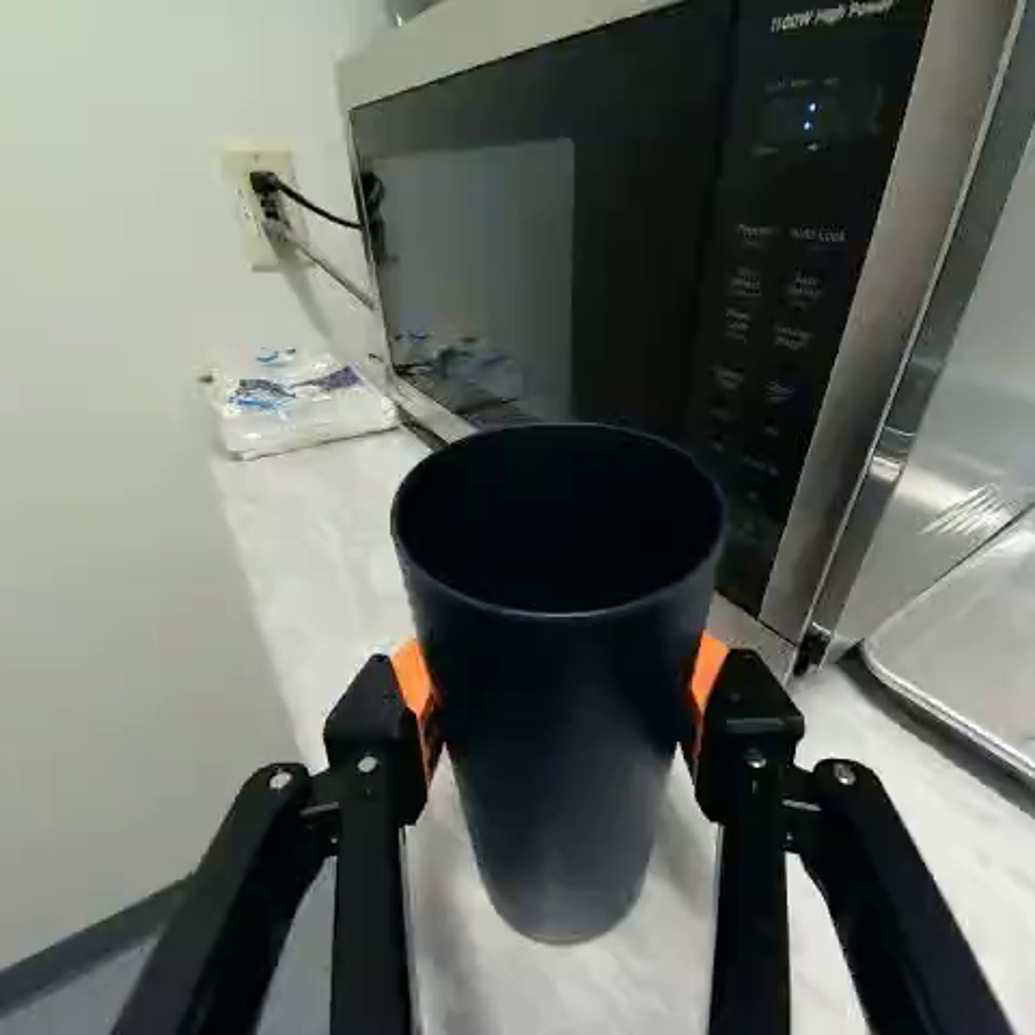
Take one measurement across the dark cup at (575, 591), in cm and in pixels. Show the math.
Real span ≈ 14.7 cm
Edges: (534, 425), (644, 869)
Span in the image = √((644 − 534)² + (869 − 425)²) = 457 px
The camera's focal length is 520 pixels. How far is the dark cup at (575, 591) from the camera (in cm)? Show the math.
Distance = focal length × real span / span in the image = 520 × 14.7 / 457 = 16.7 cm
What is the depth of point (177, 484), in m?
0.625
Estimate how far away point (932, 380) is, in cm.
17.0
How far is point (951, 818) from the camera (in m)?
0.225
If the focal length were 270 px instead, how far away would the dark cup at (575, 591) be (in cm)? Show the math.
Distance = focal length × real span / span in the image = 270 × 14.7 / 457 = 8.7 cm
